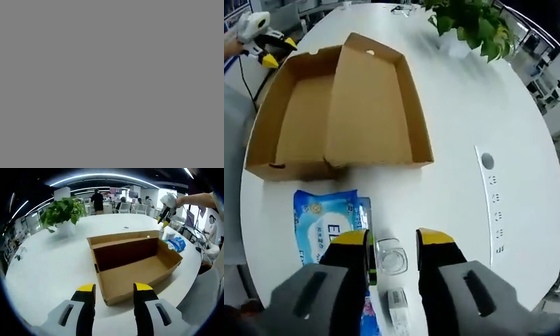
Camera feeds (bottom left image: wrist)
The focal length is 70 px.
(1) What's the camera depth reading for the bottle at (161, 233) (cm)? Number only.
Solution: 37.4
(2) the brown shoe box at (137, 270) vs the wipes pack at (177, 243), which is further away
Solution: wipes pack
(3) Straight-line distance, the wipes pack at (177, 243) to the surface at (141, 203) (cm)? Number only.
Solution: 323.2
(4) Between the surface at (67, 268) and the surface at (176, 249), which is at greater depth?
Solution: surface at (176, 249)
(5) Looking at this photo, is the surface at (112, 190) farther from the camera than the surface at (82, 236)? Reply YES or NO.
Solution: YES
